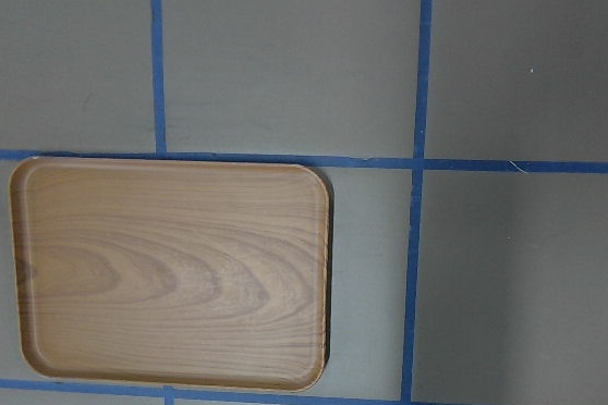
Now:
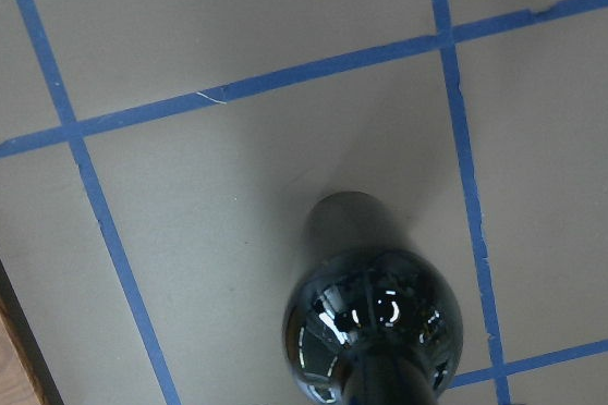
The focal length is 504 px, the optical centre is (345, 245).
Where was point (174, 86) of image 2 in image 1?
[496, 153]
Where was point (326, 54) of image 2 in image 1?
[604, 160]
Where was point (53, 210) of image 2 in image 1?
[383, 211]
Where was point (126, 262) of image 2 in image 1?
[417, 260]
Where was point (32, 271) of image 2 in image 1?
[351, 247]
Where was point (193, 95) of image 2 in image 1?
[506, 162]
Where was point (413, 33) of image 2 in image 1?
out of view
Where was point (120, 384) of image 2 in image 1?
[375, 345]
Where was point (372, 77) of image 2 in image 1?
out of view
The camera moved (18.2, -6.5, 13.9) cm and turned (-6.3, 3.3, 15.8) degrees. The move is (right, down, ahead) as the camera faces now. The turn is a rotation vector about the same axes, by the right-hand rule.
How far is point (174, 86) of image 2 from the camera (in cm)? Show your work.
Match in image 1: (496, 153)
Lens distortion: small
Without the rotation = (496, 153) rotated by (6.3, -3.3, -15.8) degrees = (431, 62)
Shift in x = 431 − 174 = 257 px
Pixels from centre = 431 − 345 = 86 px
Depth = (focal length × move right − pixels from centre × move ahead) / shift = (504 × 18.2 − 86 × 13.9) / 257 = (9172.8 − 1195.4) / 257 = 7977.4 / 257 = 31.0 cm
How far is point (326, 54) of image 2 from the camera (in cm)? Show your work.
Match in image 1: (604, 160)
Lens distortion: small
Without the rotation = (604, 160) rotated by (6.3, -3.3, -15.8) degrees = (536, 41)
Shift in x = 536 − 326 = 210 px
Pixels from centre = 536 − 345 = 191 px
Depth = (focal length × move right − pixels from centre × move ahead) / shift = (504 × 18.2 − 191 × 13.9) / 210 = (9172.8 − 2654.9) / 210 = 6517.9 / 210 = 31.0 cm
